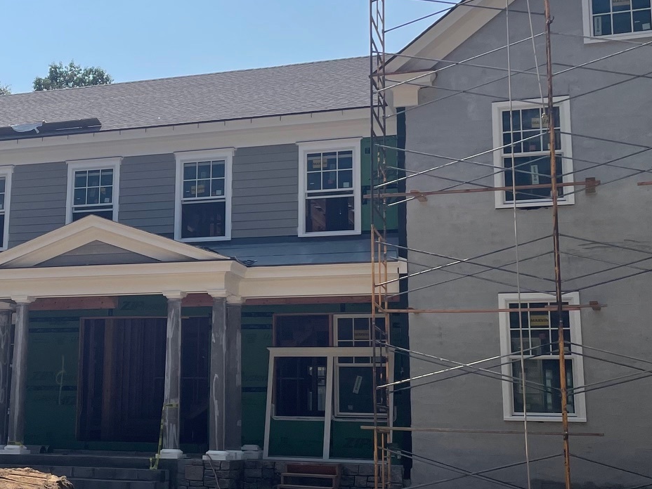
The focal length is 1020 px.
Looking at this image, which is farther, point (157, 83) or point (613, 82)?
point (157, 83)

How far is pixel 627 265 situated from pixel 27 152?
38.5ft

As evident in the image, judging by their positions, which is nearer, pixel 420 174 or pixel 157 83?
pixel 420 174

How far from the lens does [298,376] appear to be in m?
18.8

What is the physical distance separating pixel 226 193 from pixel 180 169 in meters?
1.11

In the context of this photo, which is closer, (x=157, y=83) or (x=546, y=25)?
(x=546, y=25)

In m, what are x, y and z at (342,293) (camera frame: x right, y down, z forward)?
(0.25, 0.82, 17.18)

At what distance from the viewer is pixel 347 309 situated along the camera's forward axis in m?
18.8

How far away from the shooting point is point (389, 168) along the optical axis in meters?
17.5

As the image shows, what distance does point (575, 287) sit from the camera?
1605 cm

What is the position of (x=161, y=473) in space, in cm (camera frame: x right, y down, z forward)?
(-269, 377, 1647)

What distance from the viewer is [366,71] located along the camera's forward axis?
20.9 metres

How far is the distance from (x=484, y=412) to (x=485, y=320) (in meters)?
1.41

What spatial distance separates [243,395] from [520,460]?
5.40 m

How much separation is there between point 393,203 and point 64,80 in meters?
32.8

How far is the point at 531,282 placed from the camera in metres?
16.2

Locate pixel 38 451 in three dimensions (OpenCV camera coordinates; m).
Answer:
(-5.44, 3.95, 18.79)

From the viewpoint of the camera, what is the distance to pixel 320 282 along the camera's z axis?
56.5 ft

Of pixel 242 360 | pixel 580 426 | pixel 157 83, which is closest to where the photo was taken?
pixel 580 426

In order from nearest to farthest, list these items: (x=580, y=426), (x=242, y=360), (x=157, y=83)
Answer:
(x=580, y=426) → (x=242, y=360) → (x=157, y=83)

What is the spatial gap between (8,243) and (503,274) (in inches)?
396

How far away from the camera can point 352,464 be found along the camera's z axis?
1657 cm

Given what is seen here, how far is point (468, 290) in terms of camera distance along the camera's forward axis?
16450 millimetres
